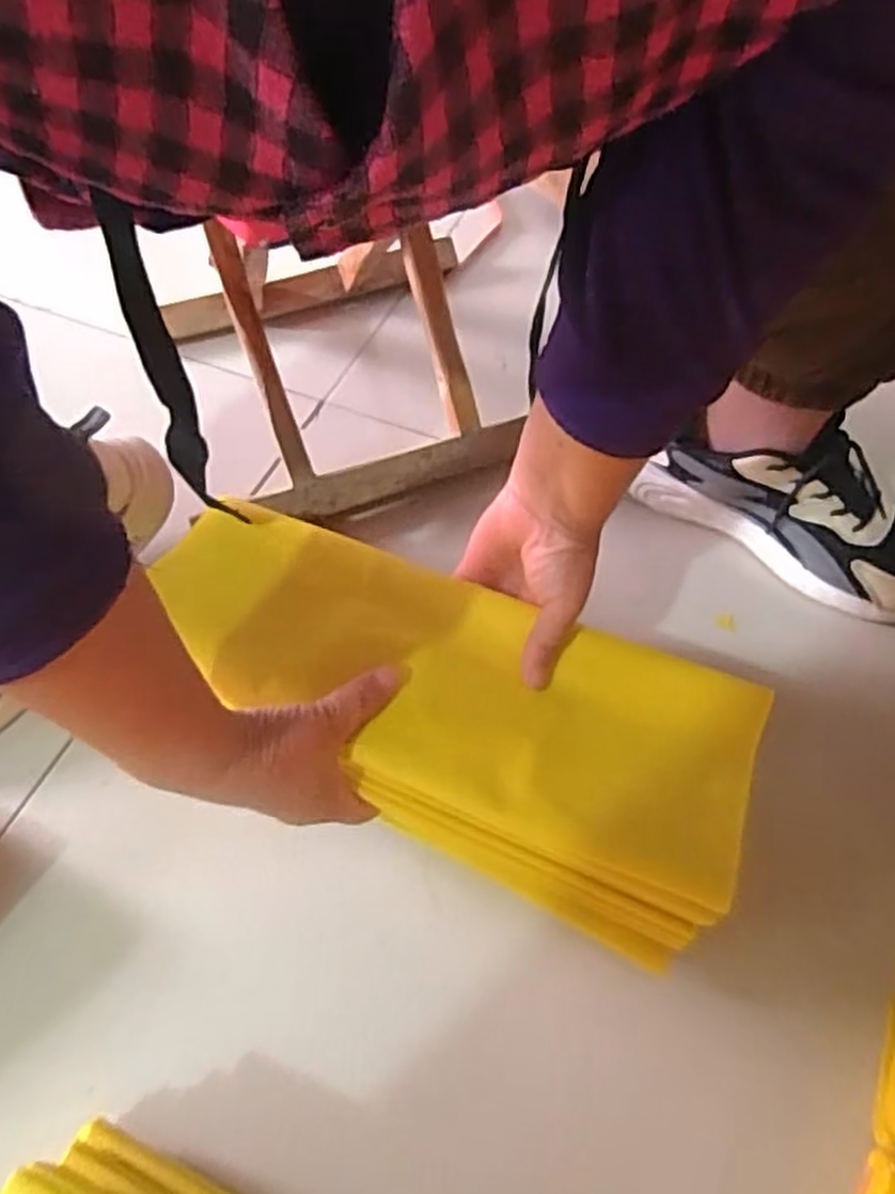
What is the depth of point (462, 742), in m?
0.422
